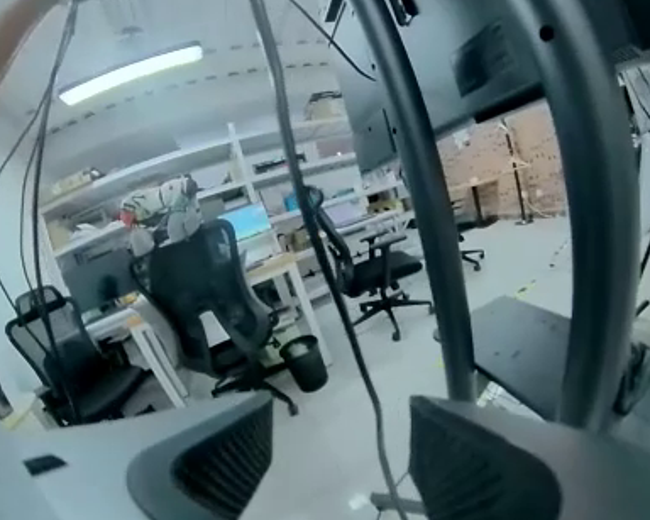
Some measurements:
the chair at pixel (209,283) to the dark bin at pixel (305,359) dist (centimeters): 66
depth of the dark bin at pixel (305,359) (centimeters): 136
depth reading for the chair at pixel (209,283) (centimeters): 114
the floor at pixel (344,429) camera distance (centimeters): 104
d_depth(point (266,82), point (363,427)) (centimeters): 183
